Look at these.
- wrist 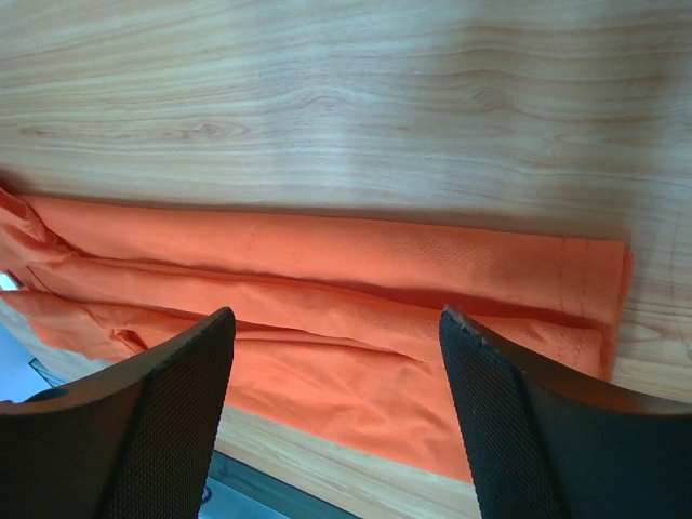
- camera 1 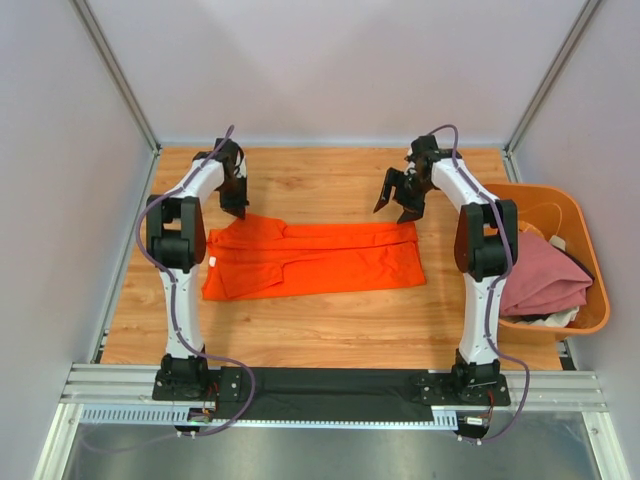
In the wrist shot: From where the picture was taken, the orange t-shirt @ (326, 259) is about 196mm away.
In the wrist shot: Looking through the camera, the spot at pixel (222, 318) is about 131mm away.
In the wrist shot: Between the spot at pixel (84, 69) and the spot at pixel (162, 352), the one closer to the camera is the spot at pixel (162, 352).
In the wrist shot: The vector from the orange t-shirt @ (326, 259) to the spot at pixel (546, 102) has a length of 110mm.
